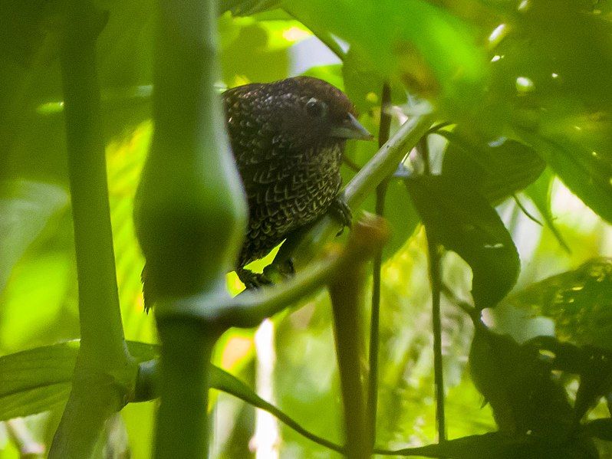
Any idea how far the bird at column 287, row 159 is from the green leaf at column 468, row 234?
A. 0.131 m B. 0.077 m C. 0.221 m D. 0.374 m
B
